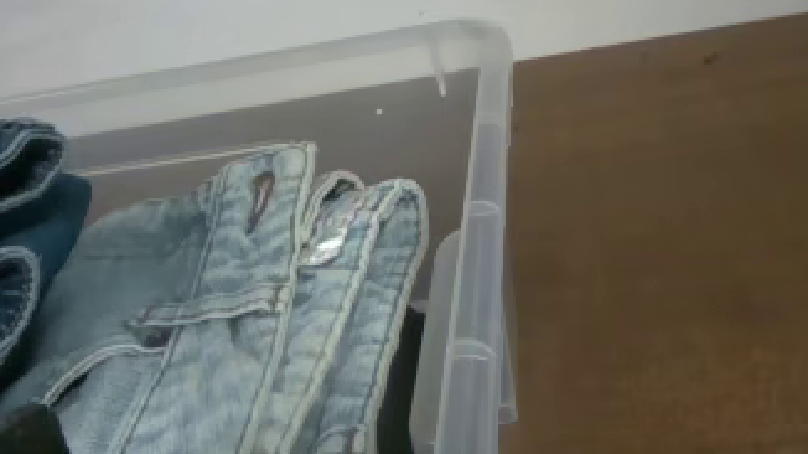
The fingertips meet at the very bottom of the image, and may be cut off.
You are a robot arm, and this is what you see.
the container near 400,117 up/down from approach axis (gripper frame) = 59 millimeters down
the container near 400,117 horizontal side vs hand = Left
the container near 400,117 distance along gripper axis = 249 millimeters
